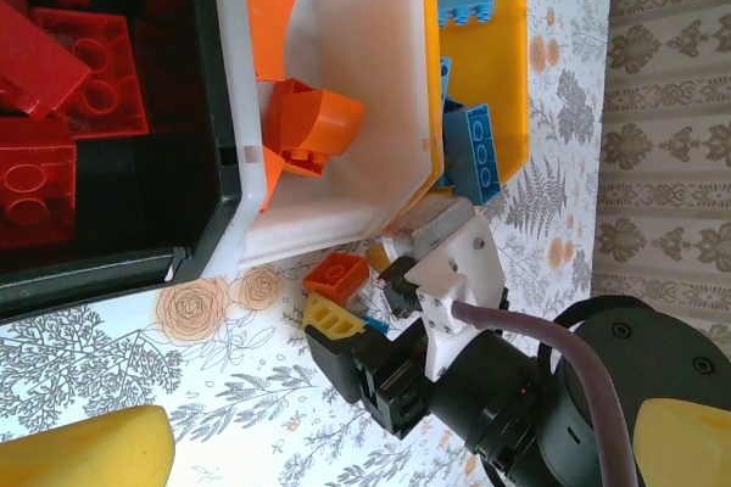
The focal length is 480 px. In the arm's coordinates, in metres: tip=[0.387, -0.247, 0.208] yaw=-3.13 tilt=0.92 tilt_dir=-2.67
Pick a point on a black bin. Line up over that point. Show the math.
Black bin: pixel (210, 104)
Where the gripper would land: (90, 304)
Gap right in the picture ≈ 0.022 m
Gap up in the picture ≈ 0.082 m
Picture right, in the arm's axes = (cos(yaw), sin(yaw)) = (cos(-3.13), sin(-3.13)) = (-1.000, -0.012)
Picture up, in the arm's axes = (-sin(yaw), cos(yaw)) = (0.012, -1.000)
Move = gap right × picture right + gap up × picture up = 0.022 × (-1.000, -0.012) + 0.082 × (0.012, -1.000) = (-0.021, -0.082) m
New position = tip + move = (0.387, -0.247) + (-0.021, -0.082) = (0.366, -0.329) m
Length of the move = √((-0.021)² + (-0.082)²) = 0.085 m
Lined up before moving (within 0.02 m)? 0.085 ≥ 0.02, so no
